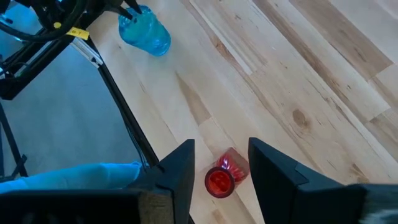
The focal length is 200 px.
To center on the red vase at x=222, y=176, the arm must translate right.
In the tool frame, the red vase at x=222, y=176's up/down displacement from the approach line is 105 mm down.
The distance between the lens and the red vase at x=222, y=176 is 248 mm.
